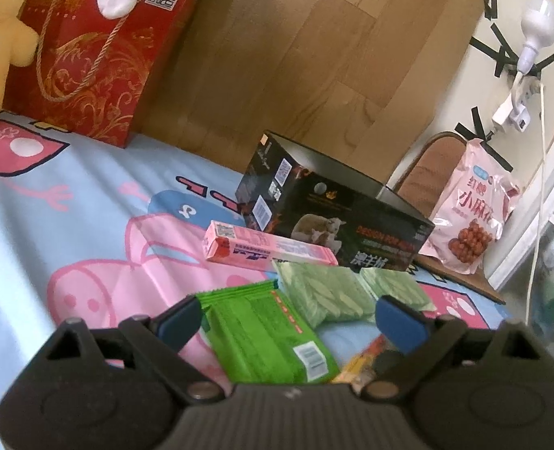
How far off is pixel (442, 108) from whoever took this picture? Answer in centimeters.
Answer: About 44.7 cm.
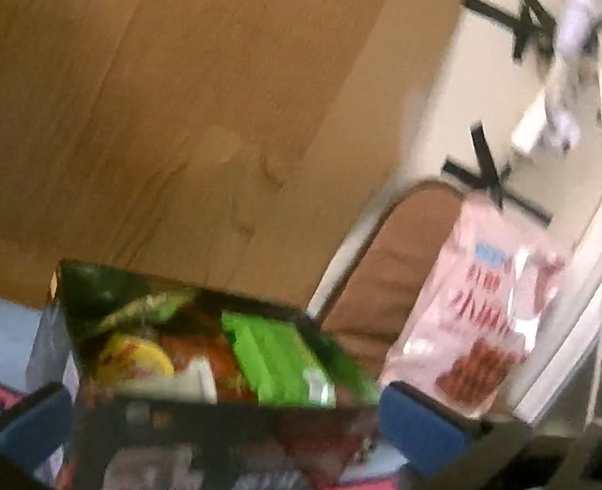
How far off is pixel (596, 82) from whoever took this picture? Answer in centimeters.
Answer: About 43.9 cm.
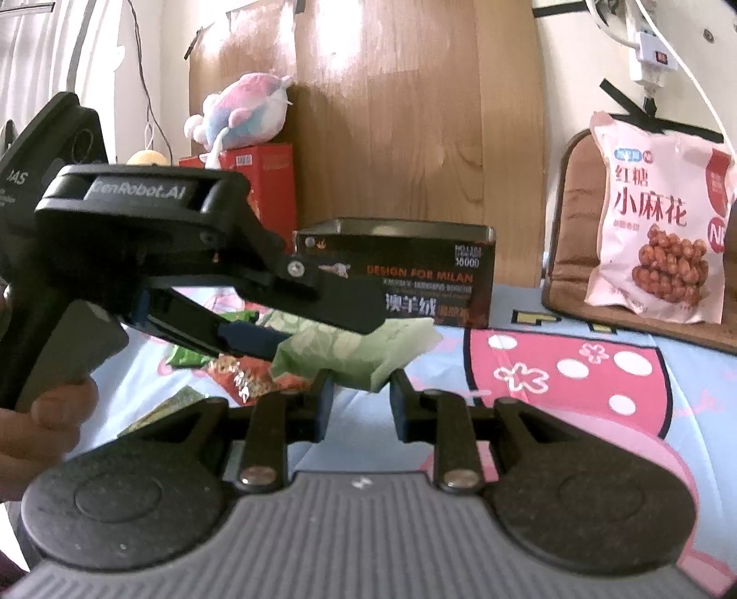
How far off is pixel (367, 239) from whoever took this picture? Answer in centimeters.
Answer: About 31.0 cm.
